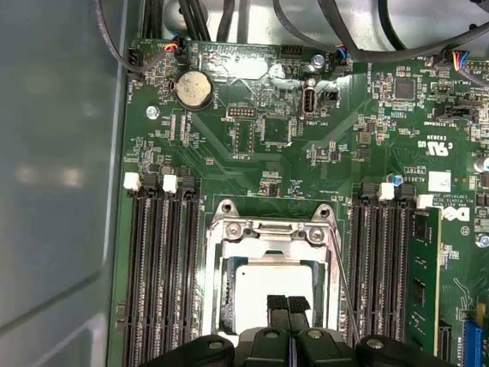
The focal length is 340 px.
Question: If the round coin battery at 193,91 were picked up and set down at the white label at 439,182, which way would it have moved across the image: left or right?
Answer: Right.

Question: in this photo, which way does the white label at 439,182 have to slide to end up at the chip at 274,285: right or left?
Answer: Left.

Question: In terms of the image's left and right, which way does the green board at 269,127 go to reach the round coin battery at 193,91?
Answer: Left.

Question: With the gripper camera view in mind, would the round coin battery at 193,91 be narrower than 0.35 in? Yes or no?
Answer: No.

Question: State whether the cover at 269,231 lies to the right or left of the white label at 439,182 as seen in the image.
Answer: Left.

